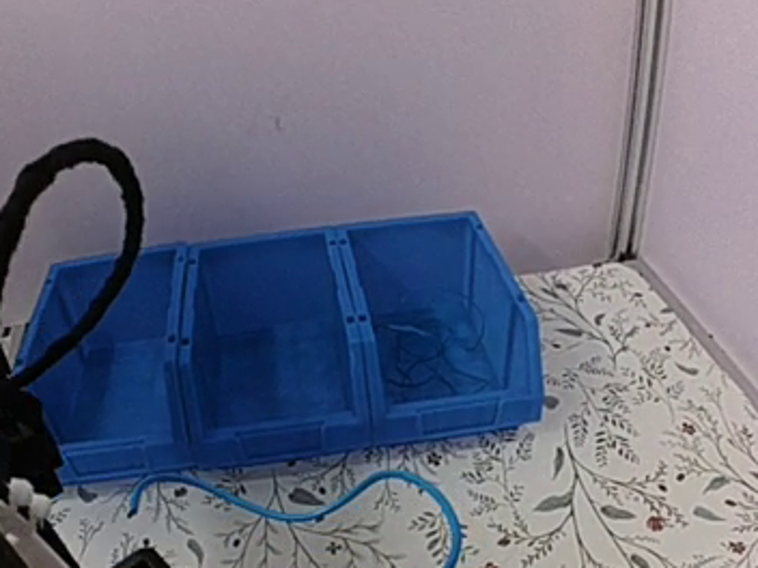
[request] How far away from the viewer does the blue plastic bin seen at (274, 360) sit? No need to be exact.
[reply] The distance from the camera to the blue plastic bin seen at (274, 360) is 76 centimetres.
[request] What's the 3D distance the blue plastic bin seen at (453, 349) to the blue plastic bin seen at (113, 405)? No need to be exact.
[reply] The straight-line distance between the blue plastic bin seen at (453, 349) and the blue plastic bin seen at (113, 405) is 35 centimetres.
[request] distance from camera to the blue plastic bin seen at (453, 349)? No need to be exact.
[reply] From the viewpoint of this photo, the blue plastic bin seen at (453, 349) is 76 centimetres away.
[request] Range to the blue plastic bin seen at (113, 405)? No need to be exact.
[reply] The estimated depth of the blue plastic bin seen at (113, 405) from the camera is 72 centimetres.
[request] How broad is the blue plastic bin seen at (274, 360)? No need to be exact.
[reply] The blue plastic bin seen at (274, 360) has a width of 16 centimetres.
